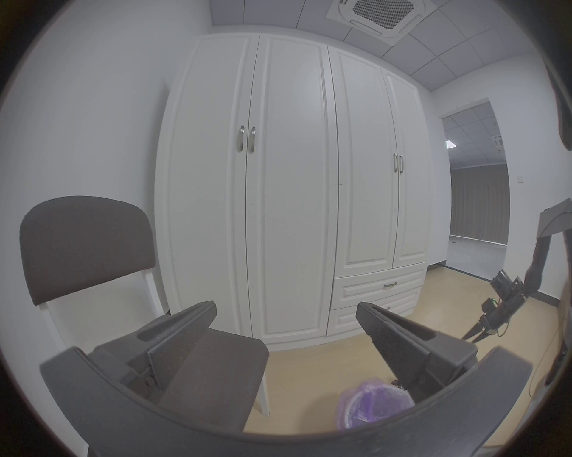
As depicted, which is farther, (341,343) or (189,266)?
(341,343)

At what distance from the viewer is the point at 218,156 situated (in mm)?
537

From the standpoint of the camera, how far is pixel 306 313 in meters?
0.71

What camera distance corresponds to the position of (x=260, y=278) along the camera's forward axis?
63.7 cm

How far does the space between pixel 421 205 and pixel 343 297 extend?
76.0cm

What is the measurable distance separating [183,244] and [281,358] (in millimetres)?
748

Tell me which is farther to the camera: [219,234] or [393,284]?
[393,284]

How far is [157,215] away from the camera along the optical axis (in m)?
0.51

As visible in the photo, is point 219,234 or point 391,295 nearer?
point 219,234

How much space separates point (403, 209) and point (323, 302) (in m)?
0.69

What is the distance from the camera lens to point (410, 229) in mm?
779

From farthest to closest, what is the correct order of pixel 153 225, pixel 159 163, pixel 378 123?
pixel 378 123
pixel 153 225
pixel 159 163

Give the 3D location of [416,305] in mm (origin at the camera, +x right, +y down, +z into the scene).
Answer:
(1141, 667, 1003)

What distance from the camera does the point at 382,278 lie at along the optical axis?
0.77 m

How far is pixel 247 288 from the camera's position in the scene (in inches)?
24.84

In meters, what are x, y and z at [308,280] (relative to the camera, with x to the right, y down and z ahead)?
(0.104, 0.237, 0.682)

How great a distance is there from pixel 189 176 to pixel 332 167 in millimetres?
596

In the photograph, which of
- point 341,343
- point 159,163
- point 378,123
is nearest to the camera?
point 159,163

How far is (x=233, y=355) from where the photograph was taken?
0.28 metres

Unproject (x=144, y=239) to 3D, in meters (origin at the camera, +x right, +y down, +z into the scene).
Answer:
(-0.410, 0.031, 0.350)

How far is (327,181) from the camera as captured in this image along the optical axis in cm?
63.9

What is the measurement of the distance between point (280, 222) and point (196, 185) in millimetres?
366

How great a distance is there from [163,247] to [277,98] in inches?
31.64
